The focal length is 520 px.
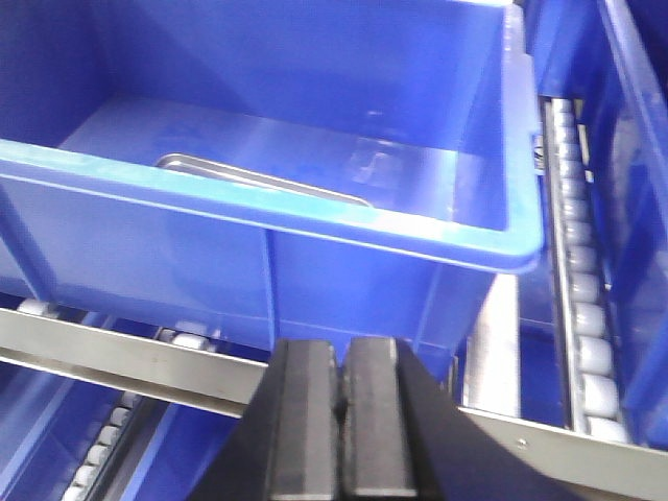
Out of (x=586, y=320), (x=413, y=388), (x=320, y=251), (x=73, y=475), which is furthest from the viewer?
(x=73, y=475)

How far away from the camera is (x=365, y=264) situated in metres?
0.298

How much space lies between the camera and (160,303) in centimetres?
38.7

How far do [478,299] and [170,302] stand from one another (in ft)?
0.724

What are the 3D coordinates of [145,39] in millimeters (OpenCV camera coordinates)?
(-214, -223, 596)

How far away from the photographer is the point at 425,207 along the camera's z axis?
0.536 meters

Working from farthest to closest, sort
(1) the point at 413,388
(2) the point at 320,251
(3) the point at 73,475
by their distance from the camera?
(3) the point at 73,475
(2) the point at 320,251
(1) the point at 413,388

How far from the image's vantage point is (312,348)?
0.358ft

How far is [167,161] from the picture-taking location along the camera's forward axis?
0.548m

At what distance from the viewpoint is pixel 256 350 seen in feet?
1.440

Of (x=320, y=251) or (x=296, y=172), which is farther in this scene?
(x=296, y=172)

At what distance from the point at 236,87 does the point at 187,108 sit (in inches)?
2.97

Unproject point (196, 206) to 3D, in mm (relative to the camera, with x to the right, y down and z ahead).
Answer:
(-72, -15, 274)

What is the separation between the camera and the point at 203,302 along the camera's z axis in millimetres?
375

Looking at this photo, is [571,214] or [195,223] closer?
[195,223]

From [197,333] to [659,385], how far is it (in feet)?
1.058

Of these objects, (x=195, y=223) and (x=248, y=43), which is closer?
(x=195, y=223)

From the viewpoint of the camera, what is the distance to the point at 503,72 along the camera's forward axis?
1.280 feet

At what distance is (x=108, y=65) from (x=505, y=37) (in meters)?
0.460

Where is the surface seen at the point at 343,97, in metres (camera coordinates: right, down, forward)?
(0.012, -0.155, 0.587)

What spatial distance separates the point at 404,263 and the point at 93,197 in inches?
7.22

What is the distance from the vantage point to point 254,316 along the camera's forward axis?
372 millimetres

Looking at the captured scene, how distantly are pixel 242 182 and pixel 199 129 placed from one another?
0.117 metres
